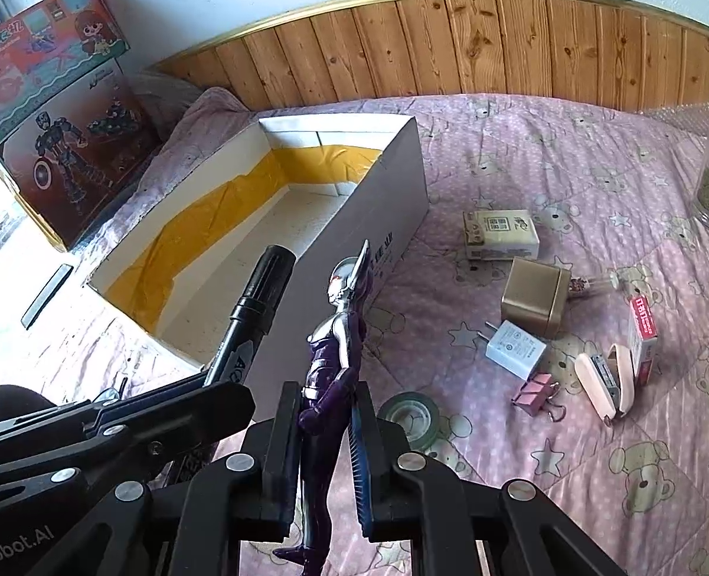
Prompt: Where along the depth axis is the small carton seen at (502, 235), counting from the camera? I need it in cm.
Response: 33.4 cm

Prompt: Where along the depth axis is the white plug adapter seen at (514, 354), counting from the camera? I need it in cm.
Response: 26.0 cm

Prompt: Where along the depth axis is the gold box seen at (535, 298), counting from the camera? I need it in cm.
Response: 25.9 cm

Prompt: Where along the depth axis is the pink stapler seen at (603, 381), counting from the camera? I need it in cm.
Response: 22.2 cm

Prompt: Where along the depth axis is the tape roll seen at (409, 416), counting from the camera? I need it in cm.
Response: 26.8 cm

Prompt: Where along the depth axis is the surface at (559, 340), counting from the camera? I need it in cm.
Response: 27.6 cm

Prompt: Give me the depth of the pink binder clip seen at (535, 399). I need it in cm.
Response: 24.1 cm

